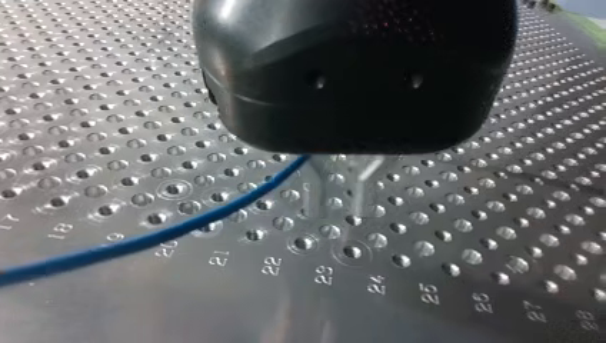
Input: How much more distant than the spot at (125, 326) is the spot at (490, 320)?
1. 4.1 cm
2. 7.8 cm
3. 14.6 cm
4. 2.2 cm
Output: 4.
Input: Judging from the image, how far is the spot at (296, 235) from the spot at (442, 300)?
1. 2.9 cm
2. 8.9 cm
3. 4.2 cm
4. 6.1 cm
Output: 4.
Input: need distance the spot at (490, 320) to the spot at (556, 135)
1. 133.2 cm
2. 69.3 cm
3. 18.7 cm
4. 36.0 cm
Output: 3.
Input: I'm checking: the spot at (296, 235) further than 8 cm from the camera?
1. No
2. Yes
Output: 2.
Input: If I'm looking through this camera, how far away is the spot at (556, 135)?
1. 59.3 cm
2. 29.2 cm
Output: 2.
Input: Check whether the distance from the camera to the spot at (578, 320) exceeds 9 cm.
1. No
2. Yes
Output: 2.
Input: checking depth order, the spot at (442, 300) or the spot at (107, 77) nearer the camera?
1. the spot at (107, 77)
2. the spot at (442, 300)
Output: 2.
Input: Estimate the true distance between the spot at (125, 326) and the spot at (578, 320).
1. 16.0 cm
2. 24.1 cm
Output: 1.
